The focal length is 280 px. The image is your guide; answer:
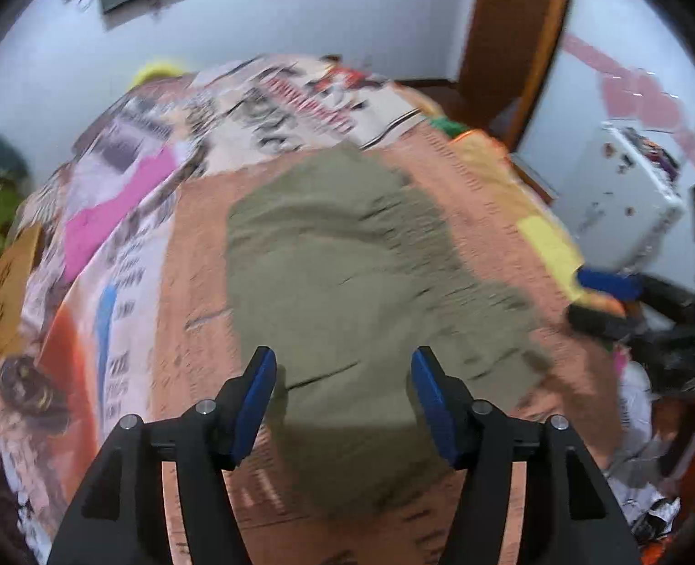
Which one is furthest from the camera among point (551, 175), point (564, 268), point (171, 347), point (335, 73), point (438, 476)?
point (551, 175)

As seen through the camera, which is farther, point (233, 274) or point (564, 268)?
point (564, 268)

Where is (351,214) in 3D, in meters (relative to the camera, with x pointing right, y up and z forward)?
(0.004, 0.054, 0.220)

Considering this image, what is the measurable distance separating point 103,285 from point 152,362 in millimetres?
170

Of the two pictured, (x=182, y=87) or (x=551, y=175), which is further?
(x=551, y=175)

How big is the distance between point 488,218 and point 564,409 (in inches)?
9.96

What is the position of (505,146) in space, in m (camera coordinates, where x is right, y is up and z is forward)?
(0.807, 0.692, 1.140)

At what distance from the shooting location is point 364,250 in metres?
0.20

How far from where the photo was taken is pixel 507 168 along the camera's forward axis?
39.4cm

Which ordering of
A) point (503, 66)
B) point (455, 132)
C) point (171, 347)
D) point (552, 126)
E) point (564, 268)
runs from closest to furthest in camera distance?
point (171, 347), point (564, 268), point (455, 132), point (552, 126), point (503, 66)

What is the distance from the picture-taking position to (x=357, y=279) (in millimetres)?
178

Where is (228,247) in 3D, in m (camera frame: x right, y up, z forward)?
(-0.100, 0.030, 0.219)

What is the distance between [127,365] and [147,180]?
0.29 metres

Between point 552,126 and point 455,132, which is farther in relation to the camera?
point 552,126

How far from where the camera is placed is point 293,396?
0.14 metres

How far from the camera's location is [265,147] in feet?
1.17

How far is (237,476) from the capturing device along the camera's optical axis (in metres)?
0.12

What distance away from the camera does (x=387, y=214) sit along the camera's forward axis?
216 mm

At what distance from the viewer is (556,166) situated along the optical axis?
943 millimetres

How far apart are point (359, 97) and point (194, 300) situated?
1.441 feet

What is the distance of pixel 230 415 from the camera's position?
0.229 ft

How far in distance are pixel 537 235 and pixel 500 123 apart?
1549 mm

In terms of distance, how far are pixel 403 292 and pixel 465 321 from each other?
4.4cm
